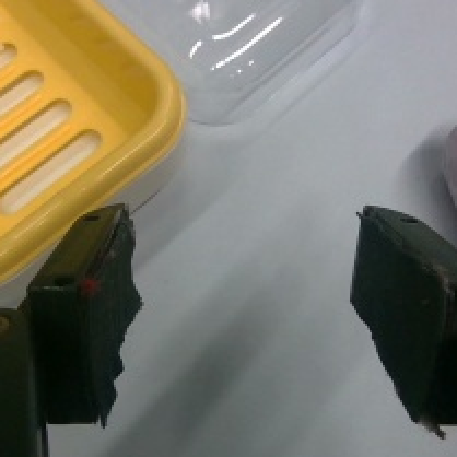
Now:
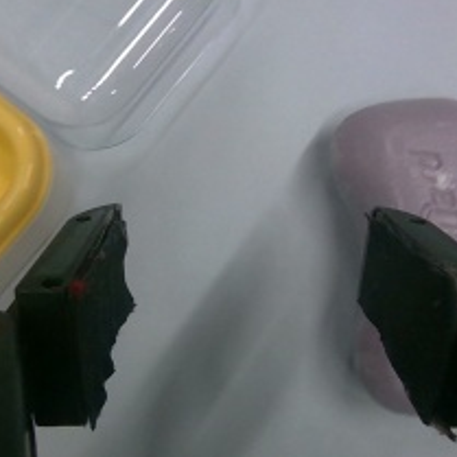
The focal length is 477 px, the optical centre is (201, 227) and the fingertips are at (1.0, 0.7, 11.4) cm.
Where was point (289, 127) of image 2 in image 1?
[396, 133]
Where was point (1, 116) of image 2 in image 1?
[146, 65]
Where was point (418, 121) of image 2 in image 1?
out of view
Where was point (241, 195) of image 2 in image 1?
[346, 187]
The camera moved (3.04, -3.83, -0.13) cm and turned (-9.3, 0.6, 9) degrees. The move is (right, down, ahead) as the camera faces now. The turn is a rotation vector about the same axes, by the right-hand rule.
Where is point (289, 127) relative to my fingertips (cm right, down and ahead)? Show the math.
In image 1: (396, 133)
Lens distortion: small
Without the rotation = (396, 133) rotated by (9.3, -0.6, -9) degrees = (376, 19)
Shift in y = 19 - 127 = -108 px
Pixels from centre = 19 - 227 = -208 px
Depth = (focal length * move down - pixels from centre * move ahead) / shift = (477 * (-3.83) - (-208) * (-0.13)) / (-108) = (-1826.91 - 27.04) / (-108) = -1853.95 / (-108) = 17.2 cm
Right of the camera = (x - centre x) * depth / focal length = (289 - 201) * 17.2 / 477 = 3.2 cm
Down from the camera = (y - centre y) * depth / focal length = (127 - 227) * 17.2 / 477 = -3.6 cm
From the fingertips = (right, down, depth) - fingertips = (3.2, -3.6, 17.2) - (1.0, 0.7, 11.4) = (2.2, -4.3, 5.8) cm
Between the fingers? no
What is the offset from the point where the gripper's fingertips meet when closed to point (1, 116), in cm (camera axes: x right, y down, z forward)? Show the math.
In image 1: (146, 65)
Lens distortion: small
Without the rotation = (146, 65) rotated by (9.3, -0.6, -9) degrees = (104, -15)
Shift in y = -15 - 116 = -131 px
Pixels from centre = -15 - 227 = -242 px
Depth = (focal length * move down - pixels from centre * move ahead) / shift = (477 * (-3.83) - (-242) * (-0.13)) / (-131) = (-1826.91 - 31.46) / (-131) = -1858.37 / (-131) = 14.2 cm
Right of the camera = (x - centre x) * depth / focal length = (1 - 201) * 14.2 / 477 = -6.0 cm
Down from the camera = (y - centre y) * depth / focal length = (116 - 227) * 14.2 / 477 = -3.3 cm
From the fingertips = (right, down, depth) - fingertips = (-6.0, -3.3, 14.2) - (1.0, 0.7, 11.4) = (-7.0, -4.0, 2.8) cm
Between the fingers? no
